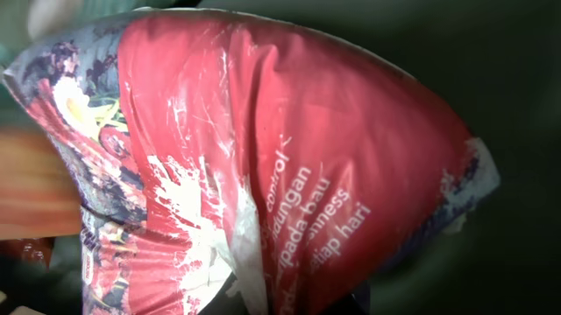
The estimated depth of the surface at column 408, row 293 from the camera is 6.4 inches.
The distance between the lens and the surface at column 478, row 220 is 5.9 inches.
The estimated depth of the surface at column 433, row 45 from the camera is 5.0 inches.
